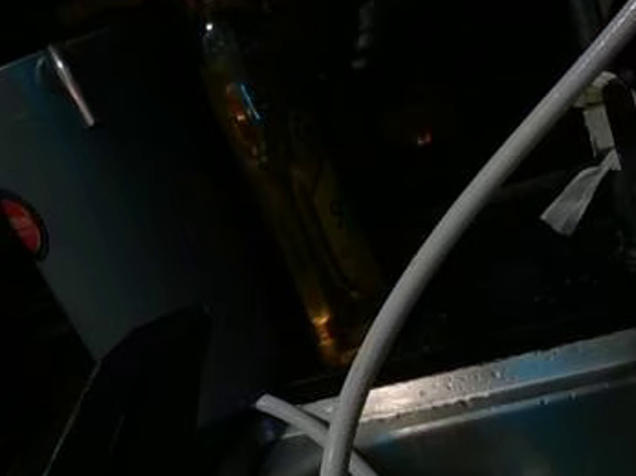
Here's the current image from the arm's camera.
depth to pixel (288, 270):
47.9 centimeters.
depth to pixel (402, 401):
44.6 centimeters.
depth to pixel (514, 275):
49.2 centimeters.
depth to pixel (211, 268):
46.5 centimeters.
depth to pixel (316, 147):
45.1 centimeters.
depth to pixel (350, 396):
32.4 centimeters.
